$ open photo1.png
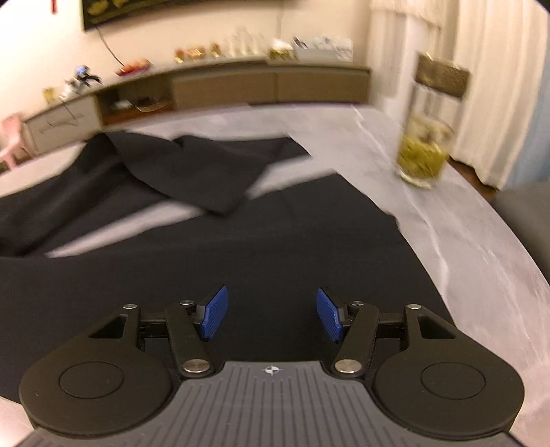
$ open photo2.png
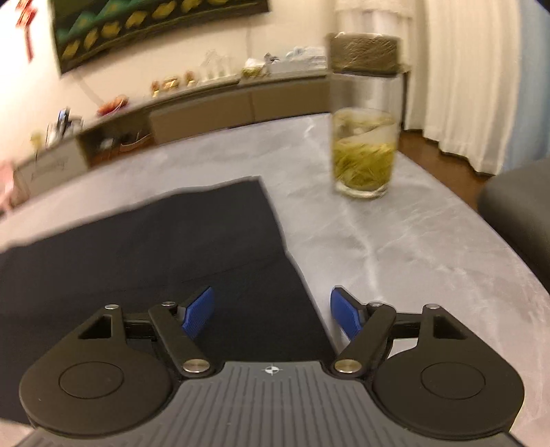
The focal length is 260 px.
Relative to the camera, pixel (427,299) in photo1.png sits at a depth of 17 cm.
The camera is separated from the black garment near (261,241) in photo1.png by 21 cm.
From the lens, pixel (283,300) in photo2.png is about 17 cm away.
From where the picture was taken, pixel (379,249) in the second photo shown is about 19 cm away.
